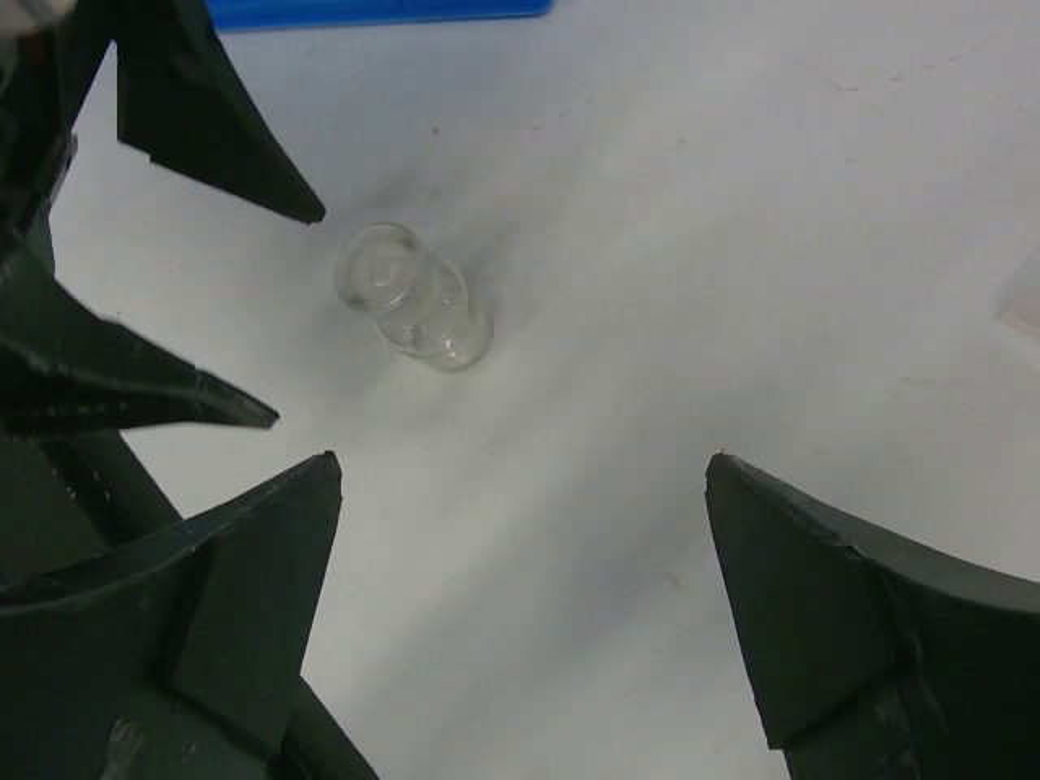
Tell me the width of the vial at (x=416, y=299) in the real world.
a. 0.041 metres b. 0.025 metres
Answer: a
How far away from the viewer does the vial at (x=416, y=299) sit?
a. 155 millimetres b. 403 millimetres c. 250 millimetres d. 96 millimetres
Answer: c
